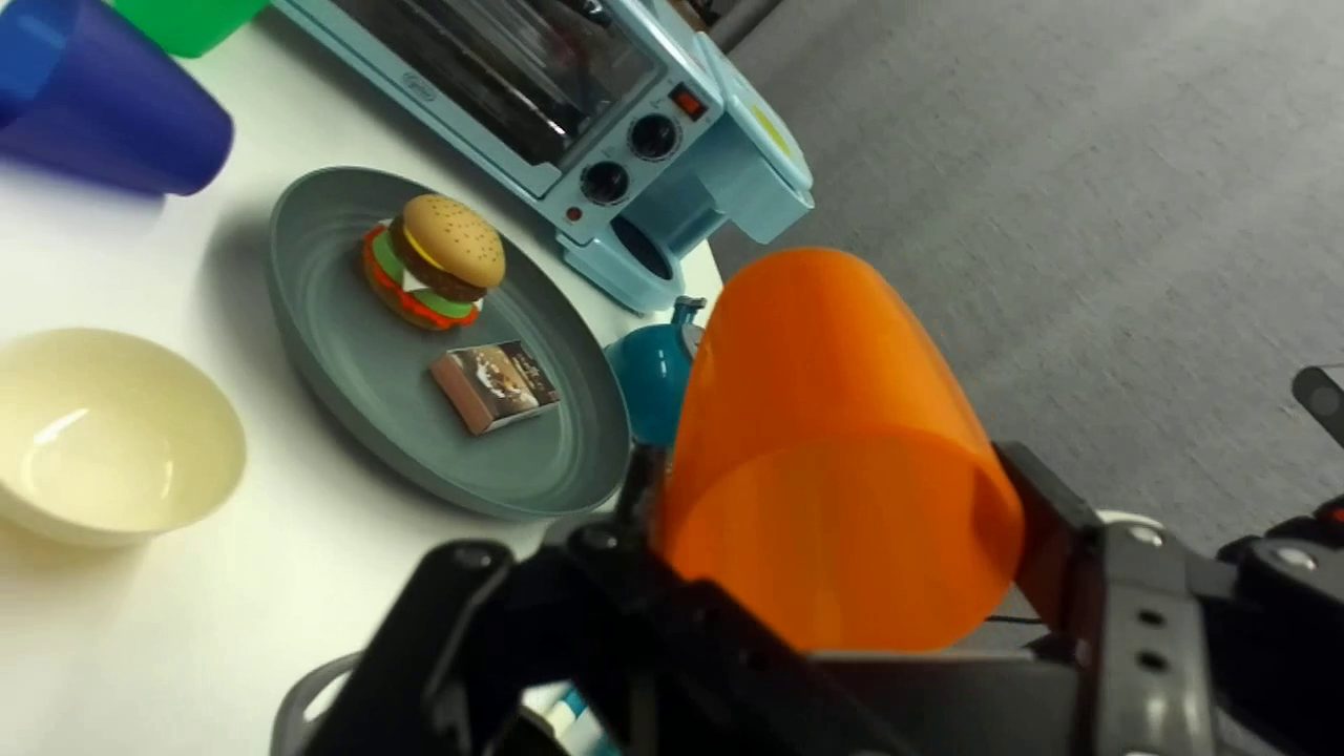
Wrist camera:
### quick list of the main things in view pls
Orange cup, blue cup, cream bowl, grey plate, burger, small box, toaster oven, teal pot

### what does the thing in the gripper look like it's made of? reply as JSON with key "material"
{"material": "plastic"}

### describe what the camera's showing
A gripper holds an orange cup beside a white table set with a plate of toy-like food, a bowl, a blue cup and a light-blue toaster oven.

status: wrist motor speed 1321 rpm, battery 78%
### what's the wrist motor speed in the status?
The wrist motor speed is 1321 rpm.

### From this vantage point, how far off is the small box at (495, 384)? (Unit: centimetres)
44.6 cm

